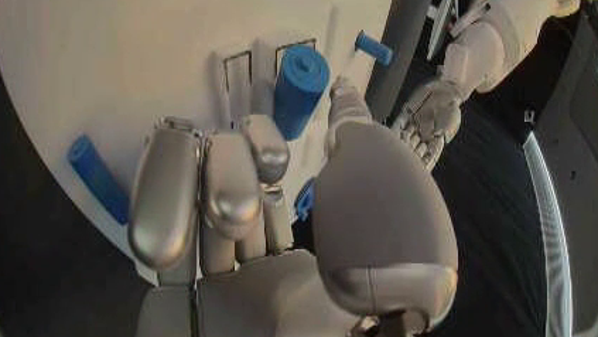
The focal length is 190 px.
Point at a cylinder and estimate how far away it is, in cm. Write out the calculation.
Position in the image: (304, 72)
Edges: (276, 86), (318, 100)
Size in pixels = √((318 − 276)² + (100 − 86)²) = 44 px
Physical size ≈ 2.9 cm
Depth = focal length × physical size / size in pixels = 190 × 2.9 / 44 = 12.5 cm
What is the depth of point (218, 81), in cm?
11.9
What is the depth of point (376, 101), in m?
0.439
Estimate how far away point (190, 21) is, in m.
0.088
